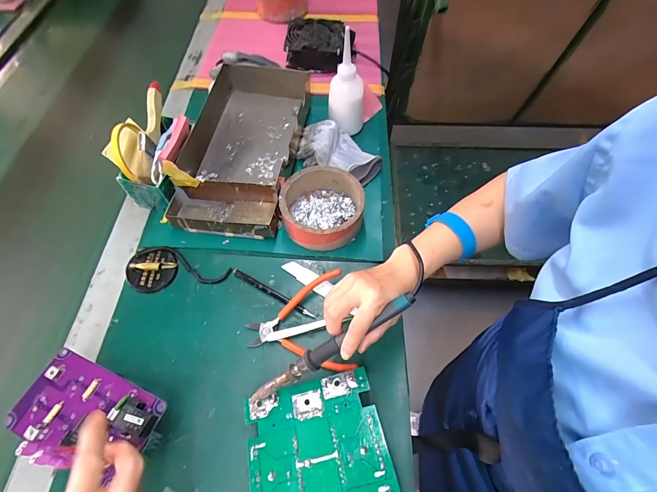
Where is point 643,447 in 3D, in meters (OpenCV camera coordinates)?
(0.167, 0.107, 0.176)

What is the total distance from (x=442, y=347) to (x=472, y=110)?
867 mm

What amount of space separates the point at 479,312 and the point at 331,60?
95.6 centimetres

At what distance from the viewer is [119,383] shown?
0.353m

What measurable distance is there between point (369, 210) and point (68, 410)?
446 millimetres

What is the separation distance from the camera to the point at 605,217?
0.221 meters

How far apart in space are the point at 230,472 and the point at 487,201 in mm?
419

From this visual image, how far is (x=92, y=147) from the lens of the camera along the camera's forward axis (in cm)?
59.9

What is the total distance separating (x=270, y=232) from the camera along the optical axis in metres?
0.485

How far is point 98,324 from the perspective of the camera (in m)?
0.448

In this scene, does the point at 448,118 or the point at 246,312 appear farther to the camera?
the point at 448,118

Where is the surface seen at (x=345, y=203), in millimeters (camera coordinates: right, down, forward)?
(27, -69, 535)

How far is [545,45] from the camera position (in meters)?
0.950

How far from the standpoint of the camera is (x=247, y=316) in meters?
0.453

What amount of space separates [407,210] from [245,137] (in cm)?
76.1

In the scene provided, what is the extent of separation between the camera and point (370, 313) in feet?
1.044

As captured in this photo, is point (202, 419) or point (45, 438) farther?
point (202, 419)

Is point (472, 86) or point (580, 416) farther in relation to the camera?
point (472, 86)

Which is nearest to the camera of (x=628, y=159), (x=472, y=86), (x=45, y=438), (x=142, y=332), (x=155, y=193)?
(x=628, y=159)

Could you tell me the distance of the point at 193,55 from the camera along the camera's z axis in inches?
28.84

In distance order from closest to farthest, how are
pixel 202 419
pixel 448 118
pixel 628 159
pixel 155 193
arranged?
pixel 628 159, pixel 202 419, pixel 155 193, pixel 448 118

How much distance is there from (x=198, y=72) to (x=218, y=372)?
24.77 inches

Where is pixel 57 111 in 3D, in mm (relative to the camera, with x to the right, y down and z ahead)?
(-522, -259, 638)
